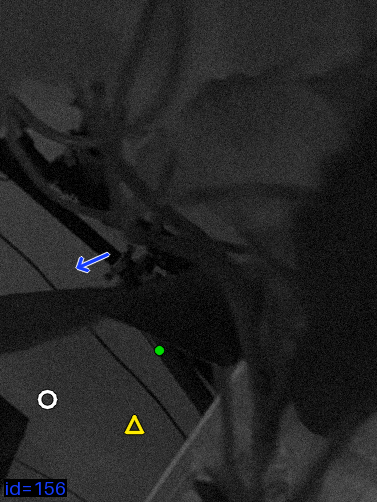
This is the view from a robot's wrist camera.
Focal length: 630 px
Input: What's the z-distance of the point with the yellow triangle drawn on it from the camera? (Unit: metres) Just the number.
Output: 2.19
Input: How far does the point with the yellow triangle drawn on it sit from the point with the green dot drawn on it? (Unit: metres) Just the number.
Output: 1.14
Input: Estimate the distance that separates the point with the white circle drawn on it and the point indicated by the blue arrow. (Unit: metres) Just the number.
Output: 0.46
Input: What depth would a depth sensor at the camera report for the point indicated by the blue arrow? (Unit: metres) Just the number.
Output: 2.03
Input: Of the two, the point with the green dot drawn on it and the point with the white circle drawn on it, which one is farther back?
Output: point with the white circle drawn on it
